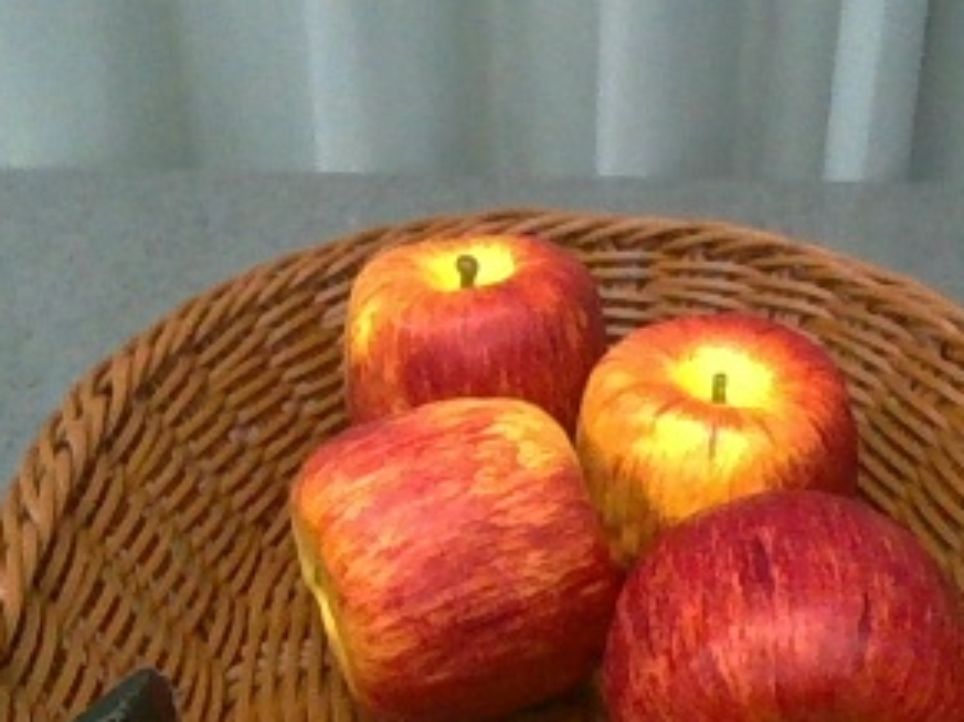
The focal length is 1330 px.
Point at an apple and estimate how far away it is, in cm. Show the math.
Position in the image: (462, 554)
Edges: (403, 416), (512, 711)
Apparent size = √((512 - 403)² + (711 - 416)²) = 314 px
Actual size ≈ 6.5 cm
Depth = focal length × actual size / apparent size = 1330 × 6.5 / 314 = 27.5 cm
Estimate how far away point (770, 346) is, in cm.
30.8
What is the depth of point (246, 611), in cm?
32.3
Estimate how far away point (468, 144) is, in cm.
65.4
